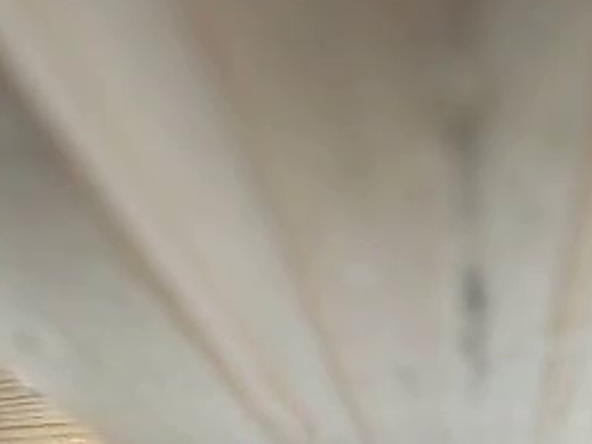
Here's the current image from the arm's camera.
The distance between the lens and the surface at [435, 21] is 4 cm.
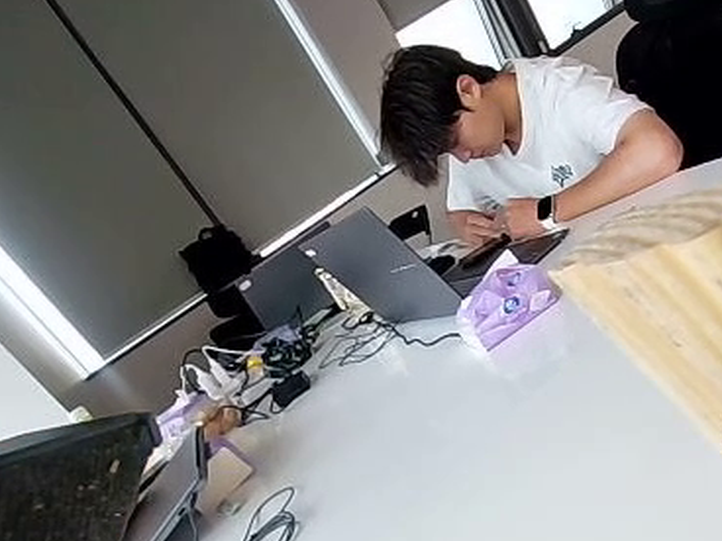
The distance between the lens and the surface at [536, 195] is 125 cm.
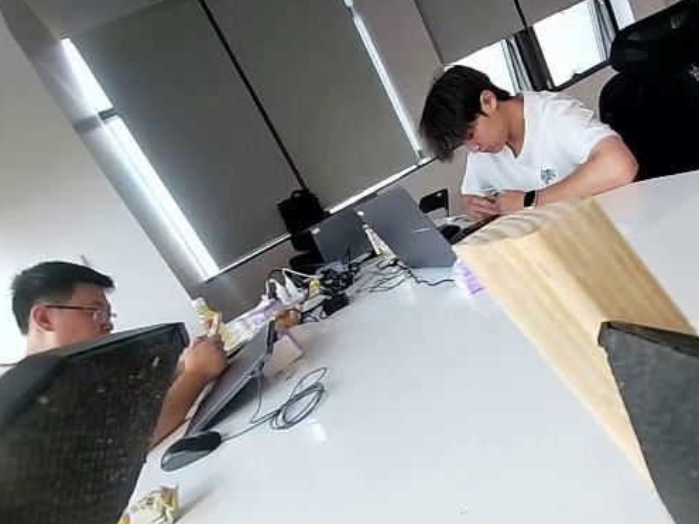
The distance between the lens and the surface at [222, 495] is 53 cm.
